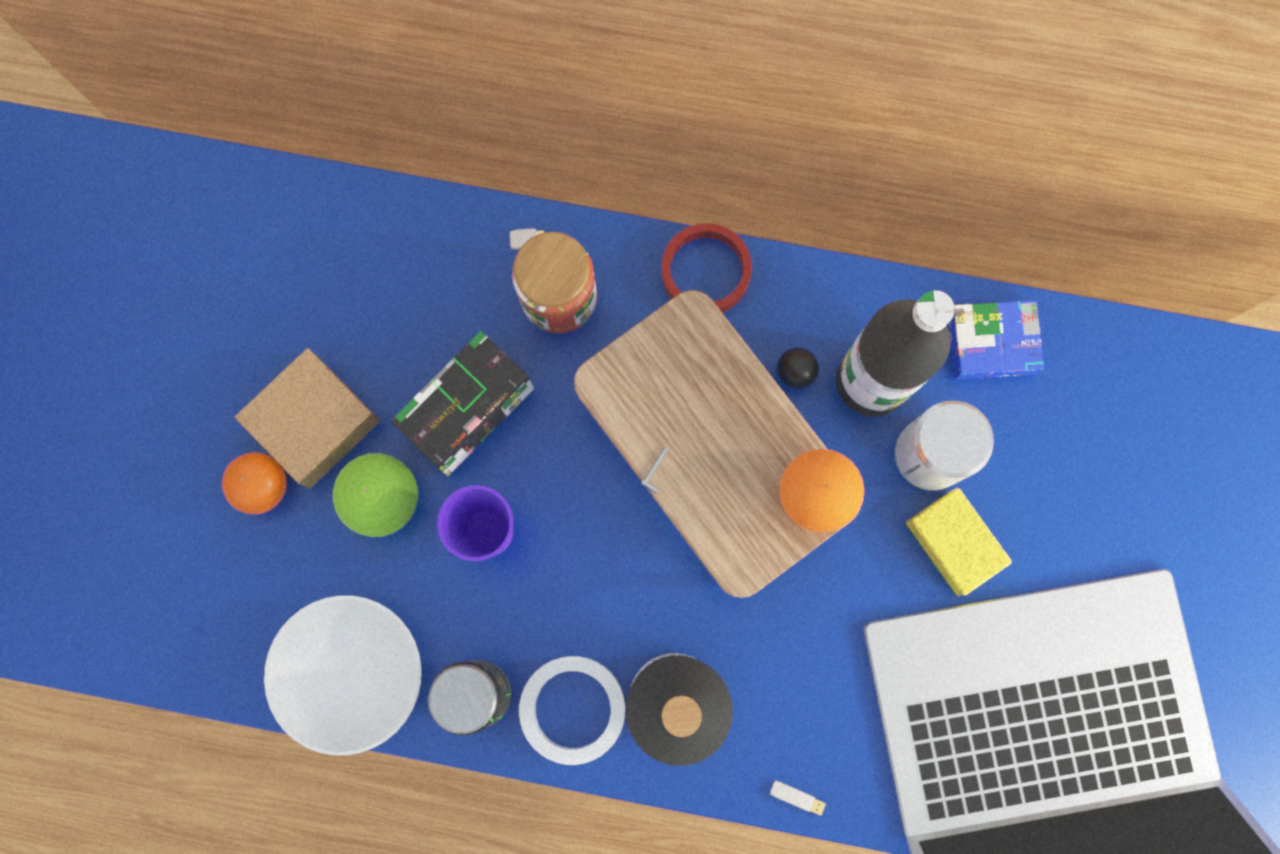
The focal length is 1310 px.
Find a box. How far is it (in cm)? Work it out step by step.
Pixel: (307, 419)
Edge pixels: (272, 382), (343, 456)
Apparent size = √((343 - 272)² + (456 - 382)²) = 103 px
Actual size ≈ 10.2 cm
Depth = focal length · actual size / apparent size = 1310 · 10.2 / 103 = 129.7 cm
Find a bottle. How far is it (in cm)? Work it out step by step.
Pixel: (678, 709)
Edge pixels: (662, 762), (696, 659)
Apparent size = √((696 - 662)² + (762 - 659)²) = 108 px
Actual size ≈ 8.7 cm
Depth = focal length · actual size / apparent size = 1310 · 8.7 / 108 = 105.5 cm
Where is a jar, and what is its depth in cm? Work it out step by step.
Pixel: (555, 282)
Edge pixels: (518, 294), (592, 270)
Apparent size = √((592 - 518)² + (294 - 270)²) = 78 px
Actual size ≈ 7.5 cm
Depth = focal length · actual size / apparent size = 1310 · 7.5 / 78 = 126.0 cm
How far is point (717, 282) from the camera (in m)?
1.370
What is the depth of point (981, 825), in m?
1.268
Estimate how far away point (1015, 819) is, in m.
1.268
